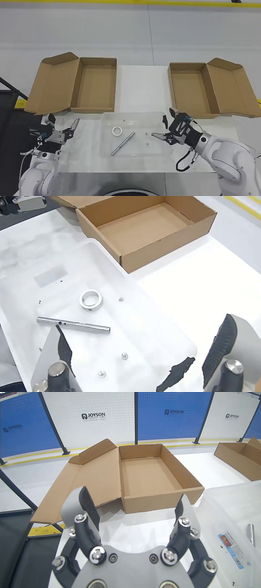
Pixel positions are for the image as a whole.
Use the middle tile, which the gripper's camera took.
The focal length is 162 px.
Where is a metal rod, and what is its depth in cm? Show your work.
Pixel: (74, 324)
Opposite edges: (36, 320), (110, 331)
Apparent size = √((110 - 36)² + (331 - 320)²) = 75 px
Physical size ≈ 15.0 cm
Distance from the camera = focal length × physical size / apparent size = 162 × 15.0 / 75 = 32.4 cm
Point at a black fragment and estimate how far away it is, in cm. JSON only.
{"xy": [176, 373], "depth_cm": 21.8}
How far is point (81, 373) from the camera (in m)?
0.286
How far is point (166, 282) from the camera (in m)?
0.395
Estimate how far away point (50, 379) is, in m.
0.076
